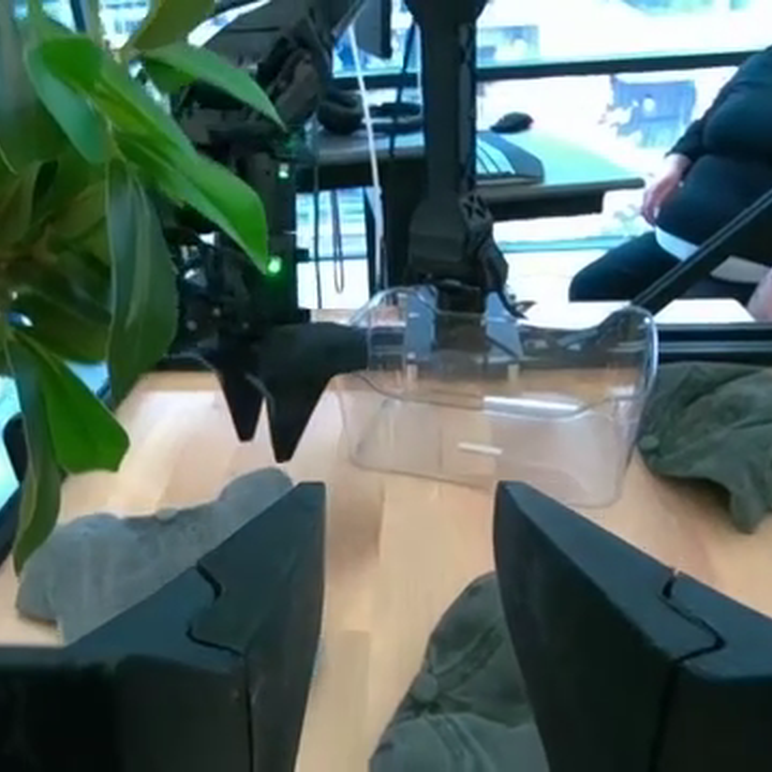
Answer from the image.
The planar move that aligns the end effector with the cloth at (459, 730) is 49 millimetres right and 224 millimetres down.
The cloth at (459, 730) lies ahead of the gripper tips, along the gripper axis, by 174 millimetres.
